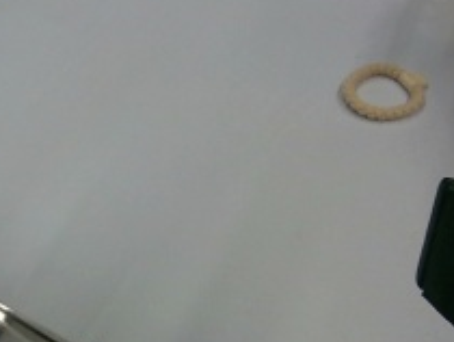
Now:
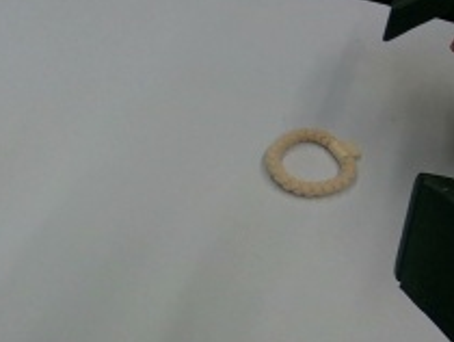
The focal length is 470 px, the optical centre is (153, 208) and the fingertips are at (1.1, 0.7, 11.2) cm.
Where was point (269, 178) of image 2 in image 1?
[345, 105]
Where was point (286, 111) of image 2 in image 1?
[358, 49]
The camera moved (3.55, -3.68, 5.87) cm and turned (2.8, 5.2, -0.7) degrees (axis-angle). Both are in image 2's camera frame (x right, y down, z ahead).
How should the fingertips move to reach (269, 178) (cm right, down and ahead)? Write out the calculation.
Match in image 1: (345, 105)
Lens distortion: small
Corrected for the turn = (345, 105) rotated by (-2.8, -5.2, 0.7) degrees = (296, 134)
Parallax in y = 134 - 178 = -44 px
Pixels from centre = 134 - 208 = -74 px
Depth = (focal length * move down - pixels from centre * move ahead) / parallax = (470 * (-3.68) - (-74) * 5.87) / (-44) = (-1729.6 - (-434.38)) / (-44) = -1295.22 / (-44) = 29.4 cm
Right of the camera = (x - centre x) * depth / focal length = (269 - 153) * 29.4 / 470 = 7.3 cm
Down from the camera = (y - centre y) * depth / focal length = (178 - 208) * 29.4 / 470 = -1.9 cm
Offset = (right, down, depth) - fingertips = (7.3, -1.9, 29.4) - (1.1, 0.7, 11.2) = (6.2, -2.6, 18.2) cm
Is that point where the fingertips would close? no
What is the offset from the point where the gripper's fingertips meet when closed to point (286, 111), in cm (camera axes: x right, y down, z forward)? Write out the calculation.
Match in image 1: (358, 49)
Lens distortion: small
Corrected for the turn = (358, 49) rotated by (-2.8, -5.2, 0.7) degrees = (308, 81)
Parallax in y = 81 - 111 = -30 px
Pixels from centre = 81 - 208 = -127 px
Depth = (focal length * move down - pixels from centre * move ahead) / parallax = (470 * (-3.68) - (-127) * 5.87) / (-30) = (-1729.6 - (-745.49)) / (-30) = -984.11 / (-30) = 32.8 cm
Right of the camera = (x - centre x) * depth / focal length = (286 - 153) * 32.8 / 470 = 9.3 cm
Down from the camera = (y - centre y) * depth / focal length = (111 - 208) * 32.8 / 470 = -6.8 cm
Offset = (right, down, depth) - fingertips = (9.3, -6.8, 32.8) - (1.1, 0.7, 11.2) = (8.2, -7.5, 21.6) cm
Is that point where the fingertips would close? no
